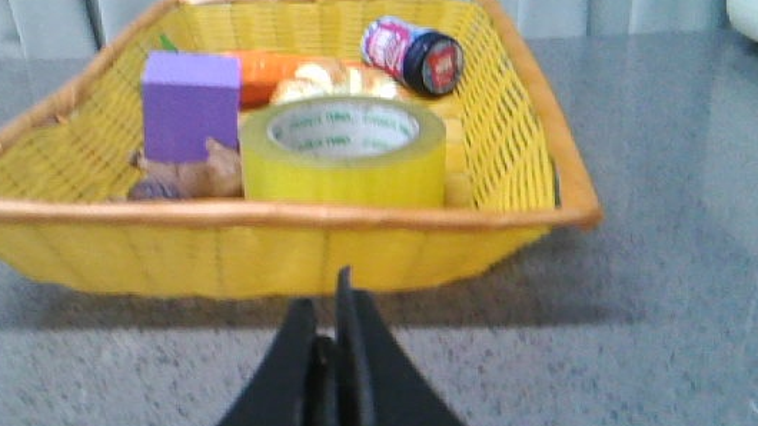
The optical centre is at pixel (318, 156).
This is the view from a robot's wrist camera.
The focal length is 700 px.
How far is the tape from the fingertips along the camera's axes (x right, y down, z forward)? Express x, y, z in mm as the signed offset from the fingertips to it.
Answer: (28, -33, 226)
